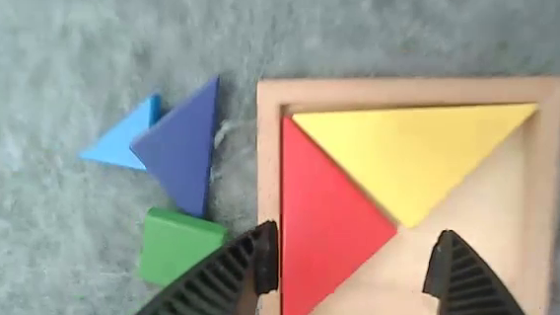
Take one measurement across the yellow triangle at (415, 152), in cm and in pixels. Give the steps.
Real size: about 4.7 cm
Opposite edges: (414, 109), (419, 221)
Size in pixels = sqrt((419 - 414)^2 + (221 - 109)^2) = 112 px
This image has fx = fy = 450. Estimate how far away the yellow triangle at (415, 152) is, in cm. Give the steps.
Depth = focal length * real size / size in pixels = 450 * 4.7 / 112 = 18.9 cm
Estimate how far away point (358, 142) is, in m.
0.189
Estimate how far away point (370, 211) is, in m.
0.192
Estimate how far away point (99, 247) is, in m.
0.234
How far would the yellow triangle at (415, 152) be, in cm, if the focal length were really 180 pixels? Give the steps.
Depth = focal length * real size / size in pixels = 180 * 4.7 / 112 = 7.6 cm
